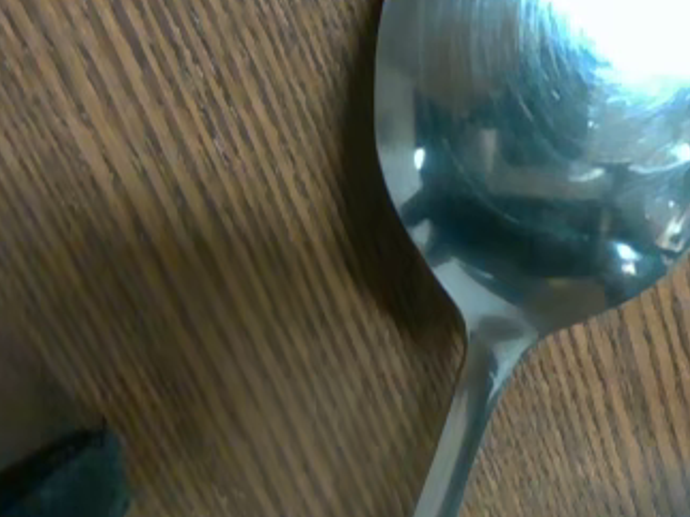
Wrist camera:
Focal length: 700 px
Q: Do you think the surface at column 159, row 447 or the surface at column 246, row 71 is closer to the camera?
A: The surface at column 246, row 71
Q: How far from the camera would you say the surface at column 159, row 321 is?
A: Around 4 inches
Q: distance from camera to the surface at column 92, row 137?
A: Around 3 inches
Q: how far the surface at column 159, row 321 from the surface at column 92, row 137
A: Around 1 inch
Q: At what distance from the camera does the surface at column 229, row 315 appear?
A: Around 4 inches
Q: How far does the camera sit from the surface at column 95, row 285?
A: Around 4 inches
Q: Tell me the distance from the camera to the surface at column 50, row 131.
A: Around 3 inches
